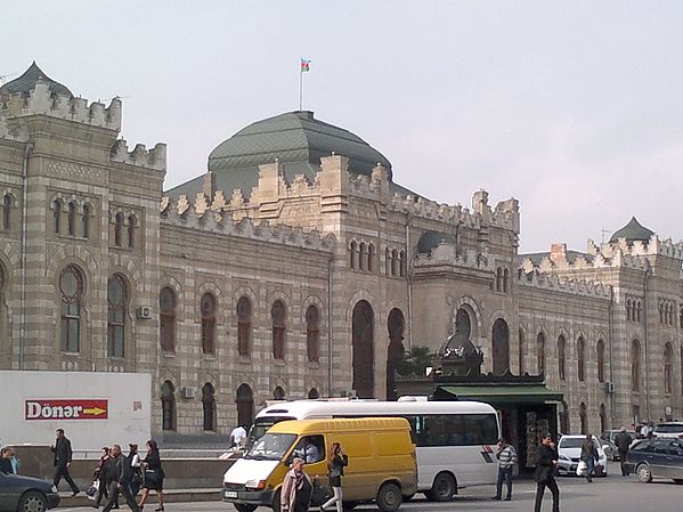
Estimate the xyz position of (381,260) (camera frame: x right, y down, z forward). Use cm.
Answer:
(165, 19, 5870)

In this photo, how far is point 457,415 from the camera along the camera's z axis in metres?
34.7

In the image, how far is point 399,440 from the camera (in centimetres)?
3014

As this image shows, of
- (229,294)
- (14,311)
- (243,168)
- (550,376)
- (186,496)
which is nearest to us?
(186,496)

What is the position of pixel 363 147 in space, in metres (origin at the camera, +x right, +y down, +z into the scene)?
(0.98, -4.93, 64.43)

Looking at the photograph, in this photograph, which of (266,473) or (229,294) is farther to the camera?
(229,294)

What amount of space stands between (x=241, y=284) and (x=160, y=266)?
5198mm

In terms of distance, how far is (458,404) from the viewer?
115 feet

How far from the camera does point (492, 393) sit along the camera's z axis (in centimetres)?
3948

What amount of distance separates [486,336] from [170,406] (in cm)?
1967

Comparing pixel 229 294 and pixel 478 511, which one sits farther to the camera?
pixel 229 294

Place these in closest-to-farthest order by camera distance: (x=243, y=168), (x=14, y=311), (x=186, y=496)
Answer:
1. (x=186, y=496)
2. (x=14, y=311)
3. (x=243, y=168)

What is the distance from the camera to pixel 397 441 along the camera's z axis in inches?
1185

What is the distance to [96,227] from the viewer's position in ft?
140

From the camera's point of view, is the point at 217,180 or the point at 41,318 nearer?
the point at 41,318

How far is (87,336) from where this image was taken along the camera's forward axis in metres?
42.0

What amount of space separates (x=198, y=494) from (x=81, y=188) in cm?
1225

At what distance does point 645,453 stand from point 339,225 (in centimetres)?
1927

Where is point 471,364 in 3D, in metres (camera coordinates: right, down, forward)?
(4.03, 3.36, 44.07)

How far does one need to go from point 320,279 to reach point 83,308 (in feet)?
51.9

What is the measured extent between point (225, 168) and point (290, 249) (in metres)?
10.5

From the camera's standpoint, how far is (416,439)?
111ft

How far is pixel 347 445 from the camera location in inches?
1146
